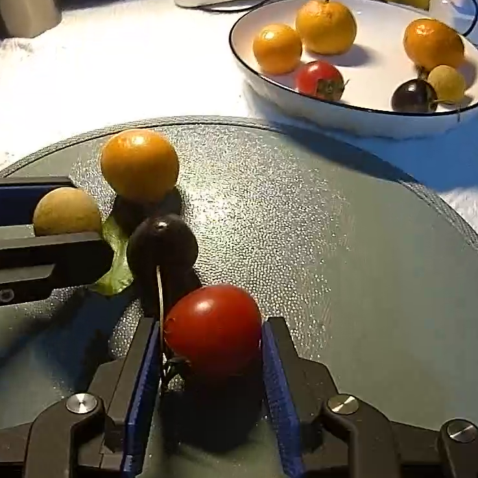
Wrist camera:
Question: To keep the tan fruit at pixel (63,211) from colliding with the red tomato at pixel (211,327), which sideways direction in the image should it not be moved, right or left?
Options: right | left
Answer: right

Question: Was the camera aimed too far left to have the tan fruit at pixel (63,211) centred?
Options: yes | no
Answer: no

Question: If every pixel's y were replaced by height minus y, which side would the white plate at pixel (377,64) land on, right or left?
Options: left | right
Answer: right

